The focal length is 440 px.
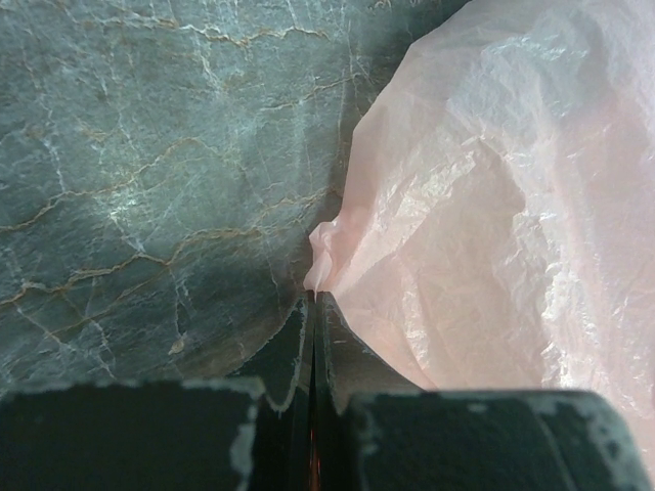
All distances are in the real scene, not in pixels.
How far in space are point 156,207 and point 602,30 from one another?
0.20 meters

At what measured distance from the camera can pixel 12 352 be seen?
99mm

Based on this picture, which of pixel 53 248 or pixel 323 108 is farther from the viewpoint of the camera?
pixel 323 108

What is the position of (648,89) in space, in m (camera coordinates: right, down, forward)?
(0.146, -0.071, 0.202)

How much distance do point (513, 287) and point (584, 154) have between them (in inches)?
2.94

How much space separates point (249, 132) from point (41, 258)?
0.205 feet

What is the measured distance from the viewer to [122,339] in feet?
0.38

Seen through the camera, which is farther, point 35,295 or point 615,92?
point 615,92

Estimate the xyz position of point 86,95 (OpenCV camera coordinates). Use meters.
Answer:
(-0.054, -0.033, 0.097)

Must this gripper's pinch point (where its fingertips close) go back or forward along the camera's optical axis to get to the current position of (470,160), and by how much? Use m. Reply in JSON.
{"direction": "forward", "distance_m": 0.019}

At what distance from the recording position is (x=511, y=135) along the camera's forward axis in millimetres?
177

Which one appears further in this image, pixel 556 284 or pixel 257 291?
pixel 556 284

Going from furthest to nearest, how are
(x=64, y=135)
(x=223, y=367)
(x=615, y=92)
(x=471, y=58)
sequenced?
(x=615, y=92) → (x=471, y=58) → (x=223, y=367) → (x=64, y=135)

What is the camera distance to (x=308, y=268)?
156 millimetres

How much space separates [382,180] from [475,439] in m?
0.13

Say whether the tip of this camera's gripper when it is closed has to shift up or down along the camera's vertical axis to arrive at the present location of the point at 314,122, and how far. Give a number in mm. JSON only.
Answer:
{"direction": "up", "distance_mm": 59}

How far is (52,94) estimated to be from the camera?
93mm

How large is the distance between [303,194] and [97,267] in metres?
0.07

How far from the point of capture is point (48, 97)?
0.304 feet

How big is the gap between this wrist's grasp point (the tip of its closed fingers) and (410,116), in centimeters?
7.5

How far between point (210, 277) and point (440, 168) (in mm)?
92

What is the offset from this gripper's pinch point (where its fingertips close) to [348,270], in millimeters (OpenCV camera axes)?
(11, -10, 5)

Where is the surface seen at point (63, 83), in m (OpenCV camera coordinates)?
(-0.057, -0.035, 0.094)

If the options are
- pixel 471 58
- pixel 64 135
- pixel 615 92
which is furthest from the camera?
pixel 615 92

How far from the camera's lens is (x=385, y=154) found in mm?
157

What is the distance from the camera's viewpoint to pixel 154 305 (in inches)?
4.72

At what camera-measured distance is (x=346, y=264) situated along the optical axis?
0.15 metres
